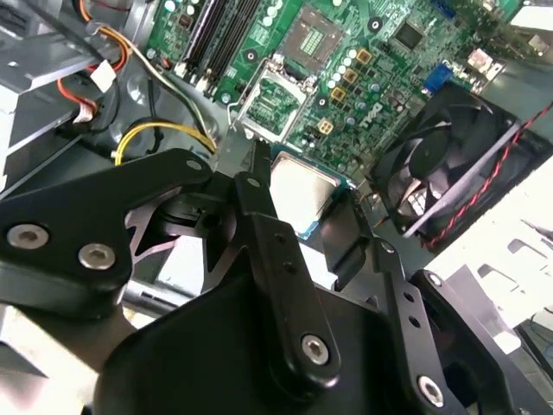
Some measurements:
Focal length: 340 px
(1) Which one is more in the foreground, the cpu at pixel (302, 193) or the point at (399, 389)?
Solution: Should be the point at (399, 389).
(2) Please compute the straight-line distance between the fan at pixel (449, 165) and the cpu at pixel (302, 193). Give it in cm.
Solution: It comes to 12.3 cm.
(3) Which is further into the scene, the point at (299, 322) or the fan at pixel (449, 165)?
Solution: My answer is the fan at pixel (449, 165).
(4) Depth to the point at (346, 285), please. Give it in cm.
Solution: Roughly 11.9 cm.
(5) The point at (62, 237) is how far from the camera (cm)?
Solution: I'd say 6.5 cm.
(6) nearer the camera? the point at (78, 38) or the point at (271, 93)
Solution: Should be the point at (78, 38).
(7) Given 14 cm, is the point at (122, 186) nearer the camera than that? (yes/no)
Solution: Yes
